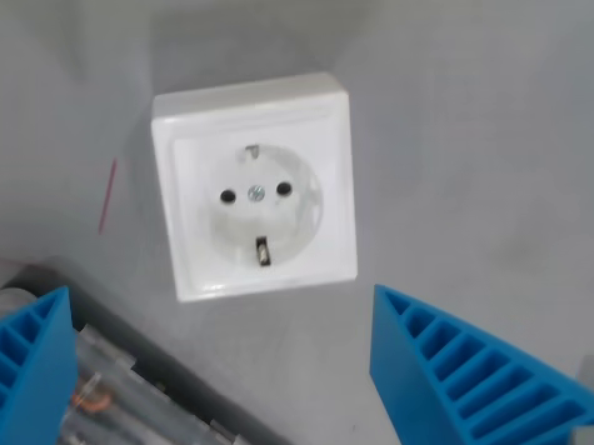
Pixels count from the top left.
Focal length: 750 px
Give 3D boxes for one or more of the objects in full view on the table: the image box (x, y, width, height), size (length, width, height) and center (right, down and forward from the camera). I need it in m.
- white power socket: [153, 74, 203, 227], [0.062, 0.059, 0.050], [-0.015, -0.014, 0.264] m

